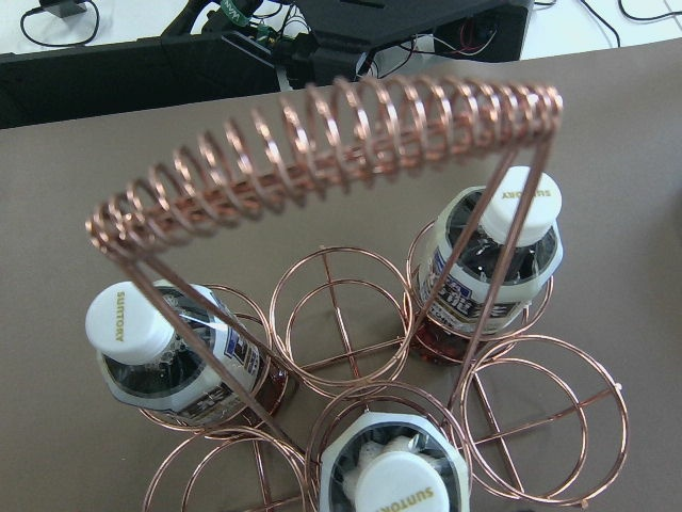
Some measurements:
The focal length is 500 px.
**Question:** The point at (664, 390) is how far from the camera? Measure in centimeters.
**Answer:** ~37.3 centimeters

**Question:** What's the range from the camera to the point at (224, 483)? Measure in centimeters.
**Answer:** ~36.3 centimeters

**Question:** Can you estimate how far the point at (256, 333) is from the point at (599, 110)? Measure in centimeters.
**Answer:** ~39.4 centimeters

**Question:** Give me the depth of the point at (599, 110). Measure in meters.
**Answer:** ~0.488 meters

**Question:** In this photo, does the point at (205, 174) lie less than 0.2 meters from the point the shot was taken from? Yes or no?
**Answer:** Yes

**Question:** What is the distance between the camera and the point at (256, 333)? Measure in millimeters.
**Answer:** ~411 millimeters

